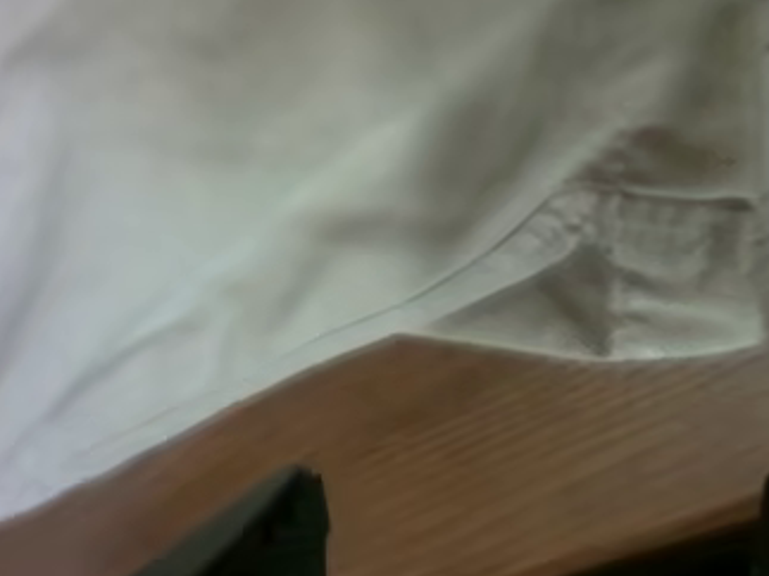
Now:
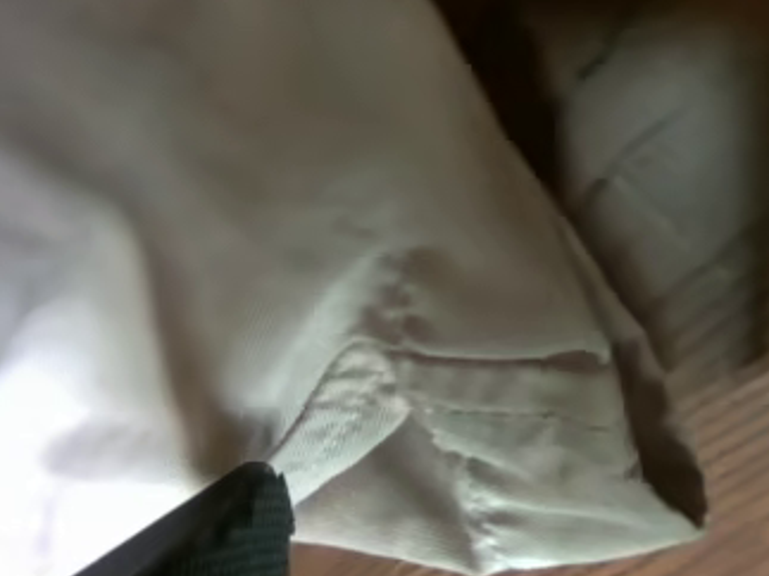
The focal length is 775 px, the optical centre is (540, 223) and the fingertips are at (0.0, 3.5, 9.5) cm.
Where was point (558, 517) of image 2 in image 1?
[677, 318]
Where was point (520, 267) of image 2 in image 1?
[722, 138]
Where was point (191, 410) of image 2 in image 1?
[442, 211]
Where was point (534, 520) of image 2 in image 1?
[658, 320]
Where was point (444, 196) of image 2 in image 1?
[682, 88]
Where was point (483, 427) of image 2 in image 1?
[658, 242]
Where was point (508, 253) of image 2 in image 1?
[717, 128]
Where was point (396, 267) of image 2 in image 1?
[626, 137]
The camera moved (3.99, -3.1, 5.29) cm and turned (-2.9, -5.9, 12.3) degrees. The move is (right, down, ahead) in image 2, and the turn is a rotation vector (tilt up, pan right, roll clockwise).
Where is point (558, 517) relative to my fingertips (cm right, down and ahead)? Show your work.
Same point in image 1: (677, 318)
Lens distortion: small
With the camera's turn undone = (677, 318) rotated by (2.9, 5.9, -12.3) degrees = (773, 240)
Parallax in y = 240 − 517 = -277 px
Pixels from centre = 240 − 223 = 17 px
Depth = (focal length × move down − pixels from centre × move ahead) ÷ parallax = (775 × (-3.1) − 17 × 5.29) ÷ (-277) = (-2402.5 − 89.93) ÷ (-277) = -2492.43 ÷ (-277) = 9.0 cm
Right of the camera = (x − centre x) × depth ÷ focal length = (558 − 540) × 9.0 ÷ 775 = 0.2 cm
Down from the camera = (y − centre y) × depth ÷ focal length = (517 − 223) × 9.0 ÷ 775 = 3.4 cm
Offset = (right, down, depth) − fingertips = (0.2, 3.4, 9.0) − (0.0, 3.5, 9.5) = (0.2, -0.1, -0.5) cm
Would closing now pinch that exact spot? yes
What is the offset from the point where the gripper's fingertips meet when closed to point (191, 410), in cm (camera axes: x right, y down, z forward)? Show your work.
Same point in image 1: (442, 211)
Lens distortion: small
With the camera's turn undone = (442, 211) rotated by (2.9, 5.9, -12.3) degrees = (517, 185)
Parallax in x = 517 − 191 = 326 px
Pixels from centre = 517 − 540 = -23 px
Depth = (focal length × move right − pixels from centre × move ahead) ÷ parallax = (775 × 3.99 − (-23) × 5.29) ÷ 326 = (3092.25 − (-121.67)) ÷ 326 = 3213.92 ÷ 326 = 9.9 cm
Right of the camera = (x − centre x) × depth ÷ focal length = (191 − 540) × 9.9 ÷ 775 = -4.5 cm
Down from the camera = (y − centre y) × depth ÷ focal length = (410 − 223) × 9.9 ÷ 775 = 2.4 cm
Offset = (right, down, depth) − fingertips = (-4.5, 2.4, 9.9) − (0.0, 3.5, 9.5) = (-4.5, -1.1, 0.4) cm
Would closing now pinch that exact spot? maybe
